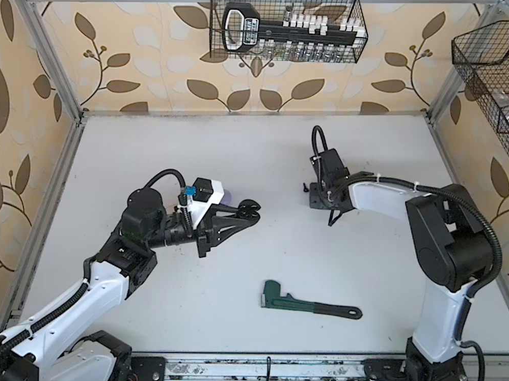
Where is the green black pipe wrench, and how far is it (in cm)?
(272, 296), 84.7 cm
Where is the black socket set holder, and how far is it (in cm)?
(244, 28), 84.7 cm
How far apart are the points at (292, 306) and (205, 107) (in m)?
0.68
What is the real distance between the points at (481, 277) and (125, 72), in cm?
100.1
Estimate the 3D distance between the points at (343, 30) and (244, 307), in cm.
65.9
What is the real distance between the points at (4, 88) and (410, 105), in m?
1.18
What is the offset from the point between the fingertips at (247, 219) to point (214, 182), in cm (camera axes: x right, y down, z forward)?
-5.9, -7.5, -7.6
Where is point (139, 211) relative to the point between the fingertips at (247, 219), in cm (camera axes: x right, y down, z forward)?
-17.6, -3.3, -11.1
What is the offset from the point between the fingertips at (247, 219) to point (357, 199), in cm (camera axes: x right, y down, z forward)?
21.0, -3.6, 1.0
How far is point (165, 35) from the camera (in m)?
1.04
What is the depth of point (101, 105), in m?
1.25
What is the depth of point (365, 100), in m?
1.23
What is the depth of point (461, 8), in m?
0.98
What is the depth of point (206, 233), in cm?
64.3
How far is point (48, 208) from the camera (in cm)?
106.0
